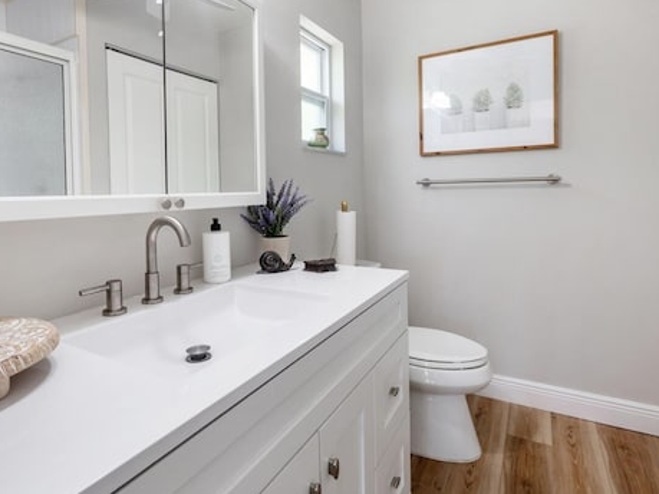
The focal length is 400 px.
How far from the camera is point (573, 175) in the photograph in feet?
6.75

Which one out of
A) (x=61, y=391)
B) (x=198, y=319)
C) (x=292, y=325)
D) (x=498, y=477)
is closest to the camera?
(x=61, y=391)

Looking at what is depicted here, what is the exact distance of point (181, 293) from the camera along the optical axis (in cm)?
113

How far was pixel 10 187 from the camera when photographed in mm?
747

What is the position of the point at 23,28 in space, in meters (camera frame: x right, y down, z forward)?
(-0.62, -0.44, 0.76)

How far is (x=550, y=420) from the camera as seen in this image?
214cm

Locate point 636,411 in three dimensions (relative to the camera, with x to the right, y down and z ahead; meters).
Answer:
(1.45, 0.77, 2.03)

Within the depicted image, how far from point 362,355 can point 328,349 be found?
225mm

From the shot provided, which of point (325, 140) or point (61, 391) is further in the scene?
point (325, 140)

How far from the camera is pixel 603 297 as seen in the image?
206 centimetres

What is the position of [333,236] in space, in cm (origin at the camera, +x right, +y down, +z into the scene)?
(2, -6, 221)

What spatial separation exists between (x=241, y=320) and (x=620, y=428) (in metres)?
1.98

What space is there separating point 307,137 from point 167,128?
1048 millimetres

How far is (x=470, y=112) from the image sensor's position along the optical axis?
2.23 m

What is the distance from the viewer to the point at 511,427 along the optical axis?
207 cm

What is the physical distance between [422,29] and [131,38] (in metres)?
1.83

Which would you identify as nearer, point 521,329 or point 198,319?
point 198,319

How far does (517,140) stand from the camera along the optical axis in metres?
2.13

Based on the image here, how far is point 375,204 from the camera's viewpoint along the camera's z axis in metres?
2.56

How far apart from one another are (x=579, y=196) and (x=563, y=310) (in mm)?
586

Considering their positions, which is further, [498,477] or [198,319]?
[498,477]

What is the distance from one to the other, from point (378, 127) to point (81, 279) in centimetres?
199

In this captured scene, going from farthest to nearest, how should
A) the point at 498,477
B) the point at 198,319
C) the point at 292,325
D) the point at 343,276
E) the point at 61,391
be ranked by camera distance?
the point at 498,477, the point at 343,276, the point at 198,319, the point at 292,325, the point at 61,391
